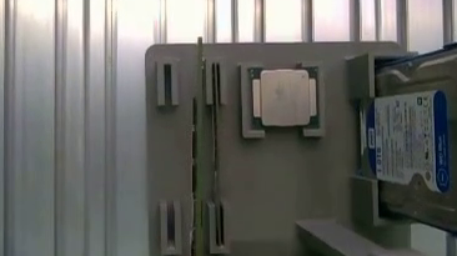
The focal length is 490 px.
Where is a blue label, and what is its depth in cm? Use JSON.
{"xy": [440, 101], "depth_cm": 28.1}
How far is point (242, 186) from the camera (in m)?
0.385
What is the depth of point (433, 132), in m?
0.288
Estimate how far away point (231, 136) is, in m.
0.386
